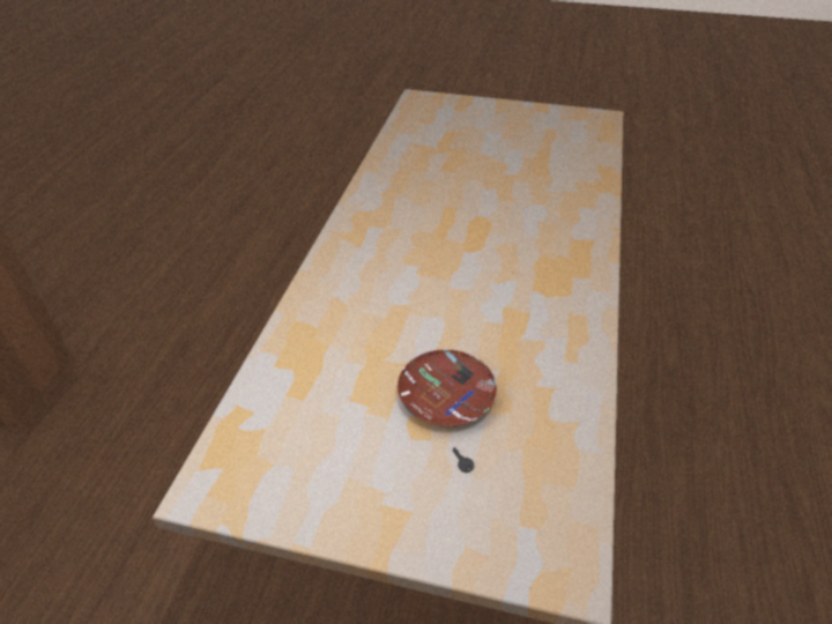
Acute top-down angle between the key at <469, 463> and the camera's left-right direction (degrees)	52
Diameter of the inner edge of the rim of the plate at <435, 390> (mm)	152
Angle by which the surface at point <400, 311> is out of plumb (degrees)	90
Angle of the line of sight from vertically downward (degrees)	47
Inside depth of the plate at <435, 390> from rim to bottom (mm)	19
